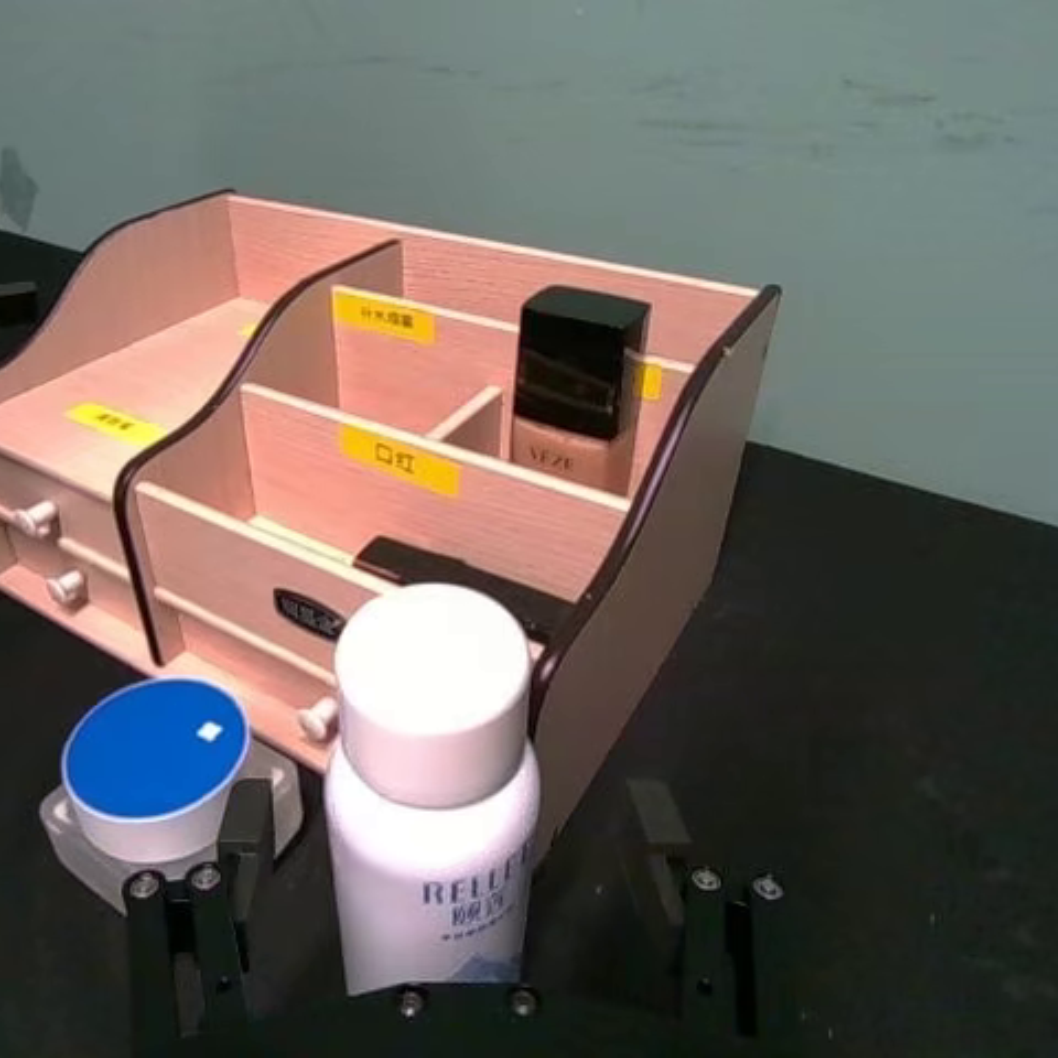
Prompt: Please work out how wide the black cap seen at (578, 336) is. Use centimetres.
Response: It's about 3.5 centimetres across.

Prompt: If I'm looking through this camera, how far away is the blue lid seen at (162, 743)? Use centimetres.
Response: 25.3 centimetres.

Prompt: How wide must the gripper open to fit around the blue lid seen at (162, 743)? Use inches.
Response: roughly 2.1 inches

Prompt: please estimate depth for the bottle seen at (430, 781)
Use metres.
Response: About 0.153 metres from the camera.

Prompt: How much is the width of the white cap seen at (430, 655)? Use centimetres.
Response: Best guess: 3.2 centimetres.

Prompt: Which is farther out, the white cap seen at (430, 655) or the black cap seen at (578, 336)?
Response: The black cap is farther.

